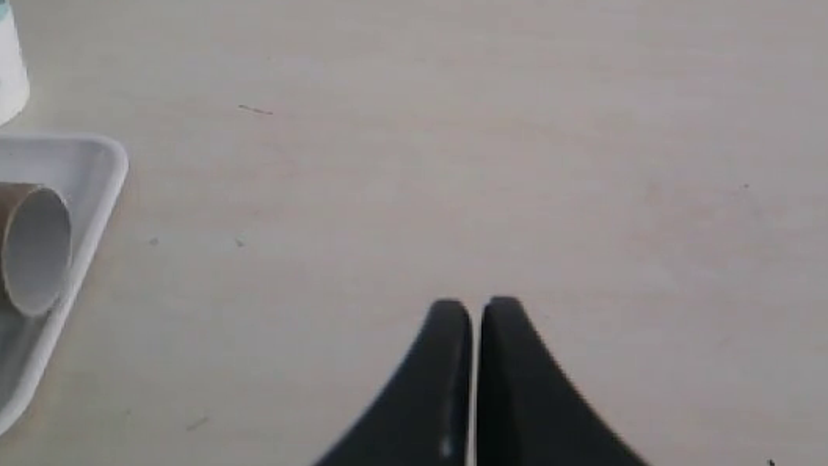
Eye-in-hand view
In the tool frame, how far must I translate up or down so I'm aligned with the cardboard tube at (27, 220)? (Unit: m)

down by 0.058

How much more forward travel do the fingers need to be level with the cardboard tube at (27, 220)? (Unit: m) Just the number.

0.172

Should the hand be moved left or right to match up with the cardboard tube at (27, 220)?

left

